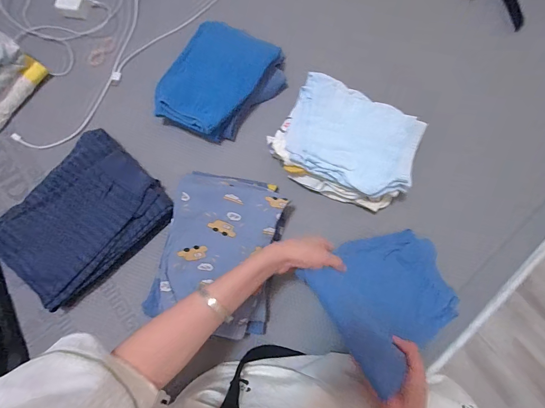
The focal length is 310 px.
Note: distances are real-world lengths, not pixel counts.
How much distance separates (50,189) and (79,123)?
166 mm

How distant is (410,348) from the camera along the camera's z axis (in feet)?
1.38

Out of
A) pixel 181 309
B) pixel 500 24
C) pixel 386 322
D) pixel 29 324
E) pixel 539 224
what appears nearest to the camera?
pixel 181 309

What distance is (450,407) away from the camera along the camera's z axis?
1.528 ft

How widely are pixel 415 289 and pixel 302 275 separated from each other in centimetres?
19.8

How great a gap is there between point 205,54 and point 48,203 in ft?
1.31

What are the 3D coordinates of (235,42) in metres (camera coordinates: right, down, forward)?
(-0.074, -0.322, 0.613)

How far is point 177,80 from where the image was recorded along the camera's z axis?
60.5 cm

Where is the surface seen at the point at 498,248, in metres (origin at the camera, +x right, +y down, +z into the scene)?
(0.434, 0.086, 0.592)

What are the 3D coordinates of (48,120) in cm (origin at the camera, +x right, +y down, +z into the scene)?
(-45.2, -16.8, 62.2)

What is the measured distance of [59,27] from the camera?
0.68m

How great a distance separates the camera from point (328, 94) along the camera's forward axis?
1.931ft

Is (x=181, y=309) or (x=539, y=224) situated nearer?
(x=181, y=309)

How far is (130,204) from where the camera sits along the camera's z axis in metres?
0.54

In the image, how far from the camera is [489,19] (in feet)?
2.45

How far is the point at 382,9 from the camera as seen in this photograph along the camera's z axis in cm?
77.7

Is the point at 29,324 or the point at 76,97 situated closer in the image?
the point at 29,324

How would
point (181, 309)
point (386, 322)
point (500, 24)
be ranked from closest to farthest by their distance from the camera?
point (181, 309) < point (386, 322) < point (500, 24)

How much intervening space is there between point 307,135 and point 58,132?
19.51 inches

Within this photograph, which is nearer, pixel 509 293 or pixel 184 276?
pixel 184 276

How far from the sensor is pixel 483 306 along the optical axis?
545 millimetres

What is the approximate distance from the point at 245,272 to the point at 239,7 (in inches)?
27.88

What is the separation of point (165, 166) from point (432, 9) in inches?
29.57
